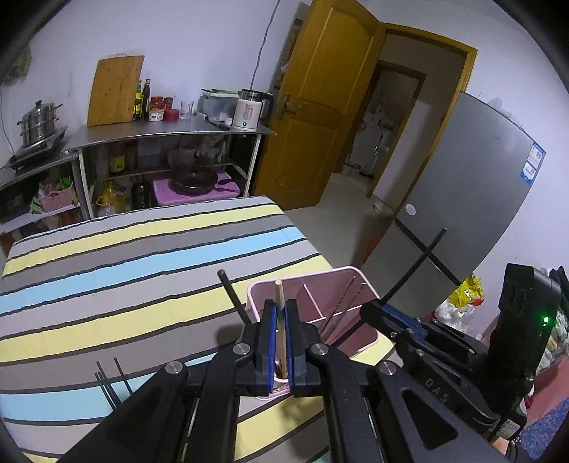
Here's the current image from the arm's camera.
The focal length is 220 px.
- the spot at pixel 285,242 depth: 49.1 centimeters
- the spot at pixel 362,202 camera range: 269.7 centimeters
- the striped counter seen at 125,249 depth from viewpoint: 34.1 centimeters
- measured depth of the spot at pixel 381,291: 114.9 centimeters
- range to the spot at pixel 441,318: 94.4 centimeters
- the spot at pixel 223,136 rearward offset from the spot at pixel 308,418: 106.2 centimeters
